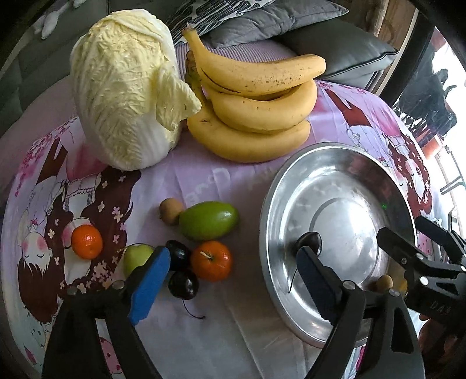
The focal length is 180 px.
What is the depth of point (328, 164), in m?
0.20
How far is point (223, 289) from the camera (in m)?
0.15
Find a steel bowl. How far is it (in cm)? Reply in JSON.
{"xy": [332, 190], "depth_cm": 20.1}
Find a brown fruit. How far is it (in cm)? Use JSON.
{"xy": [170, 208], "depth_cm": 16.5}
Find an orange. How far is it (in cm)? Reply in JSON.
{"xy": [86, 238], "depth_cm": 14.2}
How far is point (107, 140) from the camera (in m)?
0.13
